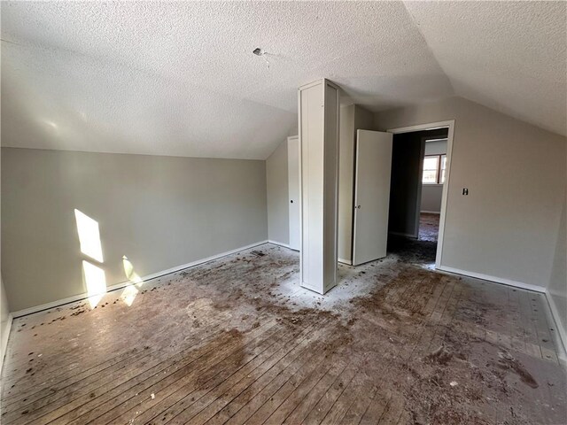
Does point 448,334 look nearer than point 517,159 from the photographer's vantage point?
Yes

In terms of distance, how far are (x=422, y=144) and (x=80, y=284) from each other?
594 centimetres

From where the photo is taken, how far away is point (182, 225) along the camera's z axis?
11.6 feet

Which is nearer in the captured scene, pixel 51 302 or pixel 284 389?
pixel 284 389

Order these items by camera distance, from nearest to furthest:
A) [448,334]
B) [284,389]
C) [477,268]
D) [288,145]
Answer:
[284,389], [448,334], [477,268], [288,145]

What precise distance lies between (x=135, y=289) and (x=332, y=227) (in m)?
2.60

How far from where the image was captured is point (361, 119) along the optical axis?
346cm

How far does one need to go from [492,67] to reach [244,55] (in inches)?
70.6

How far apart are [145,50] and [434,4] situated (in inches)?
75.9

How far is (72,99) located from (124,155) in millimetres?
876

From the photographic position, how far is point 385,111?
3631mm

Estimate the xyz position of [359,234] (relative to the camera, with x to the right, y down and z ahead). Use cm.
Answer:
(114, 33, 351)

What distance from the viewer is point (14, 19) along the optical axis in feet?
4.70

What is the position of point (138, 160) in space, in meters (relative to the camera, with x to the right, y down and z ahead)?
(-1.89, -0.68, 3.05)

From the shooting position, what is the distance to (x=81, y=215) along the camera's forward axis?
8.77ft

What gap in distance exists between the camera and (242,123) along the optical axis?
333cm

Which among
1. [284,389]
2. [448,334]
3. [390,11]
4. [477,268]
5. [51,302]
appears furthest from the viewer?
[477,268]

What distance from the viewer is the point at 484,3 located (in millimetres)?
1001

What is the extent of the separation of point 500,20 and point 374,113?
2810 millimetres

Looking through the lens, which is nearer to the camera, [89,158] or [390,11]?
[390,11]

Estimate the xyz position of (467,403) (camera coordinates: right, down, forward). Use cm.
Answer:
(115, 119, 146)

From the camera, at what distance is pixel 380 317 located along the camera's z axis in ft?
7.63

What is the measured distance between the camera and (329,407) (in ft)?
4.75
